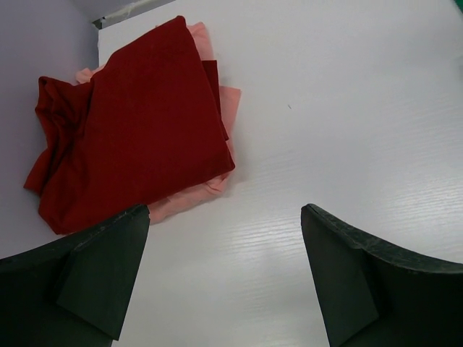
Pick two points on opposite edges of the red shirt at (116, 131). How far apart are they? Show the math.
True size ≈ 23.6 cm
Edge pixels: (31, 169), (218, 87)
Size in pixels = √((218 - 31)² + (169 - 87)²) = 204 px
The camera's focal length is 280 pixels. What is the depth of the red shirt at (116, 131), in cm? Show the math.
Depth = focal length × true size / size in pixels = 280 × 23.6 / 204 = 32.4 cm
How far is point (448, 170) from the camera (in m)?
0.290
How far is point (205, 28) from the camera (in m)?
0.413
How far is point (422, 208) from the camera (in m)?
0.287
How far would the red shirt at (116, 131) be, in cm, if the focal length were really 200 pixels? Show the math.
Depth = focal length × true size / size in pixels = 200 × 23.6 / 204 = 23.1 cm
